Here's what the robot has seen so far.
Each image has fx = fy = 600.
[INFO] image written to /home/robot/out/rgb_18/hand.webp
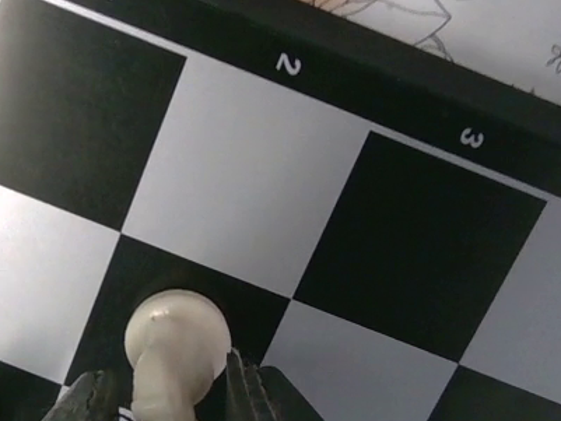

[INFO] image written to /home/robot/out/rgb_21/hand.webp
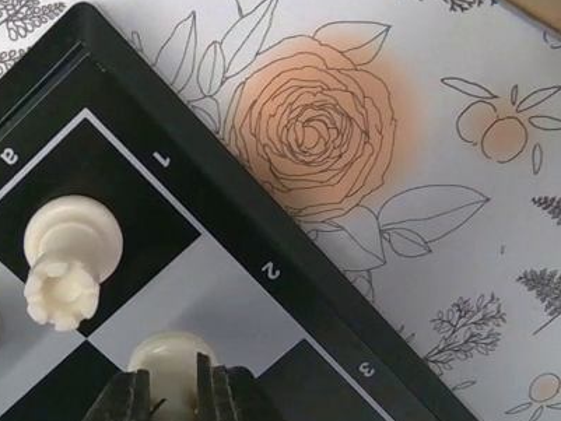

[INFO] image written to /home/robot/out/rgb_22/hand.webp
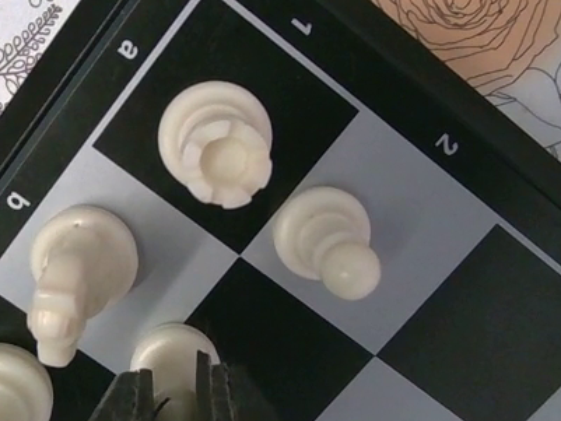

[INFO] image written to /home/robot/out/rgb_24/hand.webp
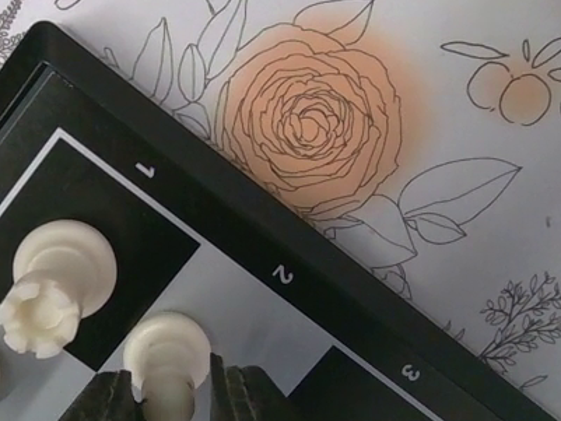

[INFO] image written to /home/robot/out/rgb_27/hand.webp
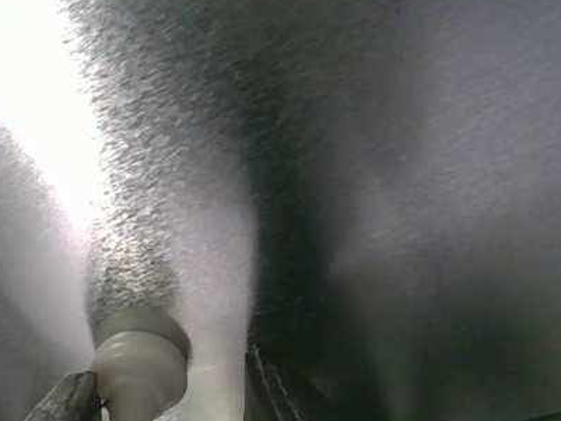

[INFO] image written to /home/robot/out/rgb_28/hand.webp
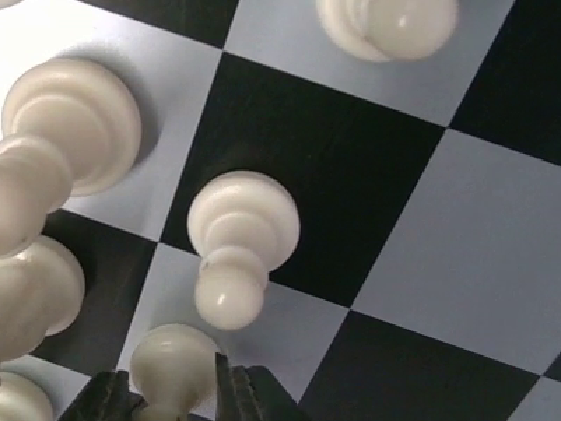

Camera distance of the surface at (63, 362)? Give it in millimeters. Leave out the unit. 103
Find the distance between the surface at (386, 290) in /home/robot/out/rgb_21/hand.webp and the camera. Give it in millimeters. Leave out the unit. 148
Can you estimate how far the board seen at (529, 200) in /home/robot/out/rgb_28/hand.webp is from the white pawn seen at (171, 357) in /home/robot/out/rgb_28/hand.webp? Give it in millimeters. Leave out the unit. 56
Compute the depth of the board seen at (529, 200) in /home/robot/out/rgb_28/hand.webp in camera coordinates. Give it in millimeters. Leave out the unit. 89
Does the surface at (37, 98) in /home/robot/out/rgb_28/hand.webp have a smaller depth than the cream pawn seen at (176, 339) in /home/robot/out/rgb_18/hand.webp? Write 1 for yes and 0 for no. 1
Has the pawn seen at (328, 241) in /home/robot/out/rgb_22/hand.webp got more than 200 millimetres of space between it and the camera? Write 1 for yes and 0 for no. 0
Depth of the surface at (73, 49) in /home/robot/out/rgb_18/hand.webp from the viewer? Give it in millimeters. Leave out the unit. 92
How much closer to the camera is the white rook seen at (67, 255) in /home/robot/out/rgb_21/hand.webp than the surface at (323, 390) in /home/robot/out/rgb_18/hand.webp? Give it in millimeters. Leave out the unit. 24
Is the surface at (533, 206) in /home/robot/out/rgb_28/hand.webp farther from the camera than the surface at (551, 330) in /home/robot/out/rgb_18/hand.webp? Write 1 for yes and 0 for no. 0
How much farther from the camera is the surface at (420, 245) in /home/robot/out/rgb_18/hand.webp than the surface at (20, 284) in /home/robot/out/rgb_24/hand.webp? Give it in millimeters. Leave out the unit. 29
